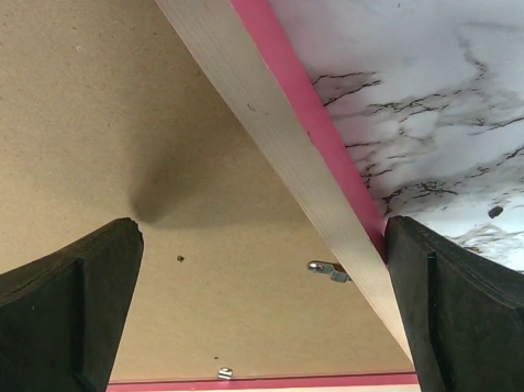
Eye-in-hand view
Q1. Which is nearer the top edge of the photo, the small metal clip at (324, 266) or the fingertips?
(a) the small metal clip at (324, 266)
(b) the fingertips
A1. b

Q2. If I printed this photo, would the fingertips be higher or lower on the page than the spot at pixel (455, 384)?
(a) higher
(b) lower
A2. a

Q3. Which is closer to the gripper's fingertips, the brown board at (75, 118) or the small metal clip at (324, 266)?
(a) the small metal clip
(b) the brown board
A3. a

